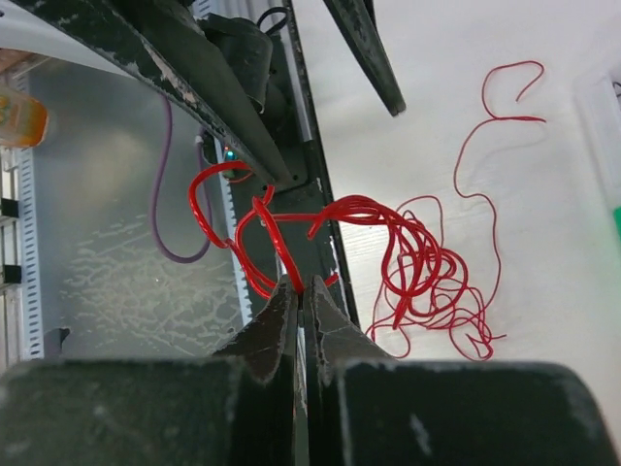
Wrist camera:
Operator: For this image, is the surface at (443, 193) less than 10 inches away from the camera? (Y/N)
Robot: N
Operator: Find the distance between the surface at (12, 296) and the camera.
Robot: Relative to the camera, the surface at (12, 296) sits at a depth of 25.3 inches.
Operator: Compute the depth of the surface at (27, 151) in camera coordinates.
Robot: The z-distance from the camera to the surface at (27, 151) is 26.5 inches.
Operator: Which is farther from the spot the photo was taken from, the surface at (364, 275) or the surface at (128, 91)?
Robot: In this photo, of the surface at (364, 275) and the surface at (128, 91), the more distant one is the surface at (128, 91).
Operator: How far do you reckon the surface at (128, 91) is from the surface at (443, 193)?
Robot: Measured point to point, the surface at (128, 91) and the surface at (443, 193) are 18.6 inches apart.
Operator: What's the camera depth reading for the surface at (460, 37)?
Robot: The camera is separated from the surface at (460, 37) by 17.4 inches.
